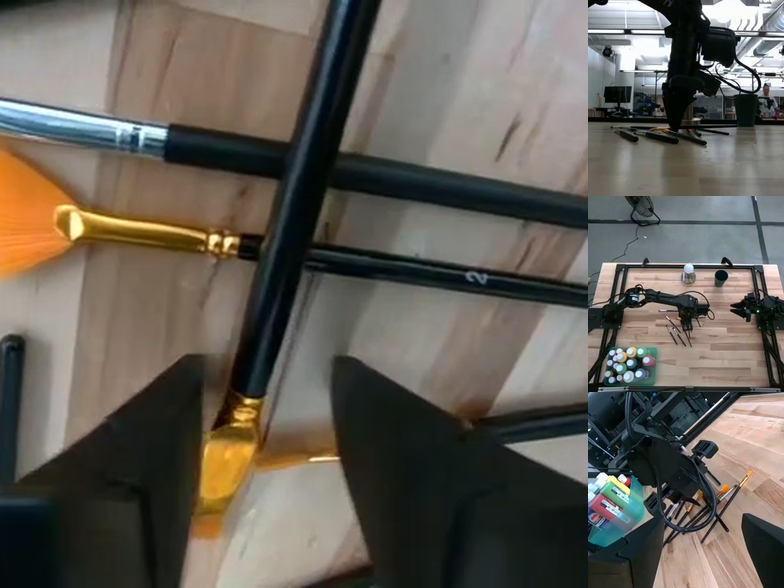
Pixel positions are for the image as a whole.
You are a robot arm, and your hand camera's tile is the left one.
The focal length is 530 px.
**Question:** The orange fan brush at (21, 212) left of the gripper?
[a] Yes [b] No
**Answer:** [a]

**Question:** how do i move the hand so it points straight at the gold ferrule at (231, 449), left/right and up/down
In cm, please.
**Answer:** Left 0.8 cm / down 1.0 cm.

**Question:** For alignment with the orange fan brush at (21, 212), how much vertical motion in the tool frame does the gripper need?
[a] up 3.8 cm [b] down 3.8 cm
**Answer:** [a]

